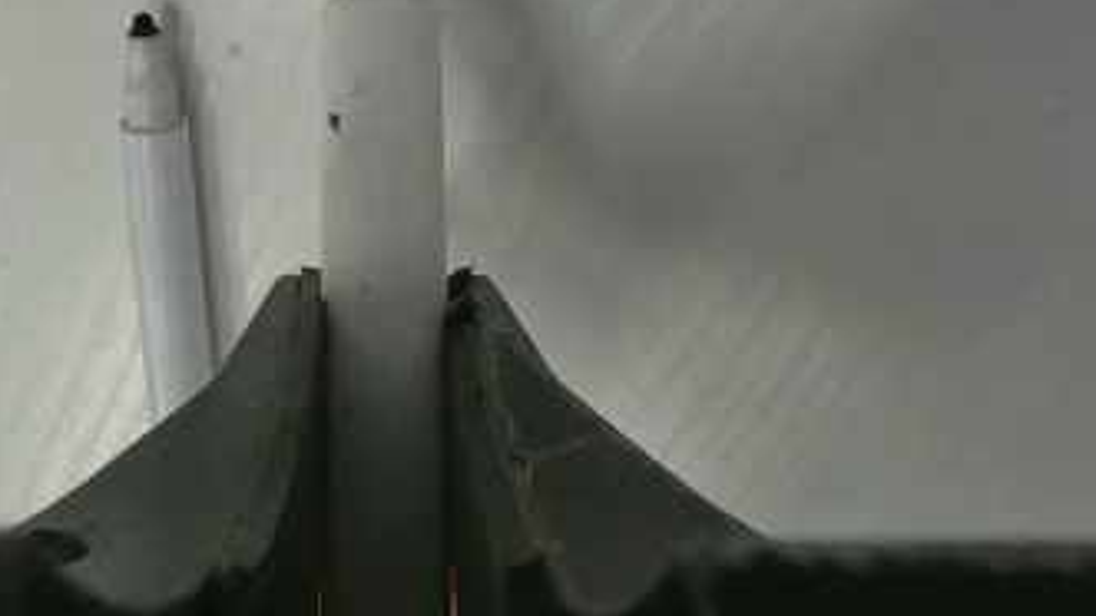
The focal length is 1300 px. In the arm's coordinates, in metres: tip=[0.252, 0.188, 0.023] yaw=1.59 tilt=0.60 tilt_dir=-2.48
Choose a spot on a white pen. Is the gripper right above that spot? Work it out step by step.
White pen: at (153, 127)
Spot straight below the gripper: (437, 235)
Offset right in the picture ≈ -0.037 m
Offset up in the picture ≈ 0.011 m
Picture right, in the arm's axes = (cos(yaw), sin(yaw)) = (cos(1.59), sin(1.59)) = (-0.019, 1.000)
Picture up, in the arm's axes = (-sin(yaw), cos(yaw)) = (-1.000, -0.019)
Move = offset right * picture right + offset up * picture up = -0.037 * (-0.019, 1.000) + 0.011 * (-1.000, -0.019) = (-0.010, -0.037) m
New position = tip + move = (0.252, 0.188) + (-0.010, -0.037) = (0.242, 0.151) m
Length of the move = sqrt((-0.010)^2 + (-0.037)^2) = 0.038 m
Lined up (within 0.02 m)? 0.038 >= 0.02, so no
